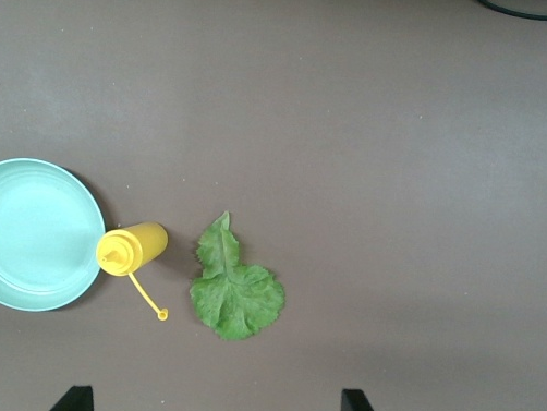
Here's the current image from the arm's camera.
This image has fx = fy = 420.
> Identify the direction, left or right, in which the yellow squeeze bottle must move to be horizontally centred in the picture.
Right.
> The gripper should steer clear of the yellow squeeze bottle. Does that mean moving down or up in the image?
Down.
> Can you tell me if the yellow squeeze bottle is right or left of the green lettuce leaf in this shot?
Left.
